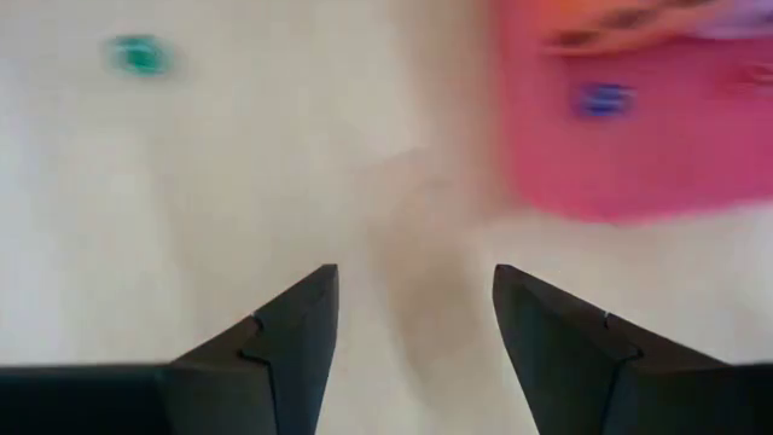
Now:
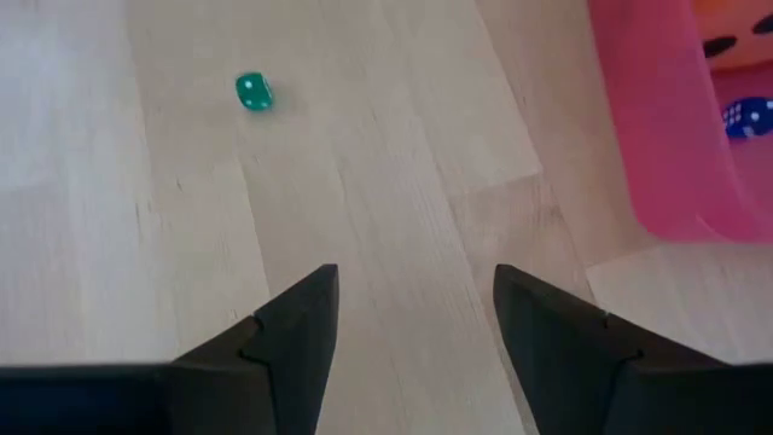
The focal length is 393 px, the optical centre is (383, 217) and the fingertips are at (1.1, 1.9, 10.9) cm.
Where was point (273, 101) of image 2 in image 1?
[162, 65]
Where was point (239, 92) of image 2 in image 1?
[122, 56]
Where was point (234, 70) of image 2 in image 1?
[113, 32]
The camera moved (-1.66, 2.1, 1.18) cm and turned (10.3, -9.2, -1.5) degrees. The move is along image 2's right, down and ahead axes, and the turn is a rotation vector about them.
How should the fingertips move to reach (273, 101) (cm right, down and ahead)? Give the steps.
Match in image 1: (162, 65)
Lens distortion: small
Corrected for the turn = (162, 65) rotated by (-10.3, 9.2, 1.5) degrees = (250, 145)
Parallax in y = 145 - 101 = 44 px
Pixels from centre = 145 - 217 = -72 px
Depth = (focal length * move down - pixels from centre * move ahead) / parallax = (393 * 2.1 - (-72) * 1.18) / 44 = (825.3 - (-84.96)) / 44 = 910.26 / 44 = 20.7 cm
Right of the camera = (x - centre x) * depth / focal length = (273 - 383) * 20.7 / 393 = -5.8 cm
Down from the camera = (y - centre y) * depth / focal length = (101 - 217) * 20.7 / 393 = -6.1 cm
From the fingertips = (right, down, depth) - fingertips = (-5.8, -6.1, 20.7) - (1.1, 1.9, 10.9) = (-6.9, -8.0, 9.8) cm
Between the fingers? no
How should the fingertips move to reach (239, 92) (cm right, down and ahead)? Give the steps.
Match in image 1: (122, 56)
Lens distortion: small
Corrected for the turn = (122, 56) rotated by (-10.3, 9.2, 1.5) degrees = (218, 138)
Parallax in y = 138 - 92 = 46 px
Pixels from centre = 138 - 217 = -79 px
Depth = (focal length * move down - pixels from centre * move ahead) / parallax = (393 * 2.1 - (-79) * 1.18) / 46 = (825.3 - (-93.22)) / 46 = 918.52 / 46 = 20.0 cm
Right of the camera = (x - centre x) * depth / focal length = (239 - 383) * 20.0 / 393 = -7.3 cm
Down from the camera = (y - centre y) * depth / focal length = (92 - 217) * 20.0 / 393 = -6.4 cm
From the fingertips = (right, down, depth) - fingertips = (-7.3, -6.4, 20.0) - (1.1, 1.9, 10.9) = (-8.4, -8.3, 9.1) cm
Between the fingers? no
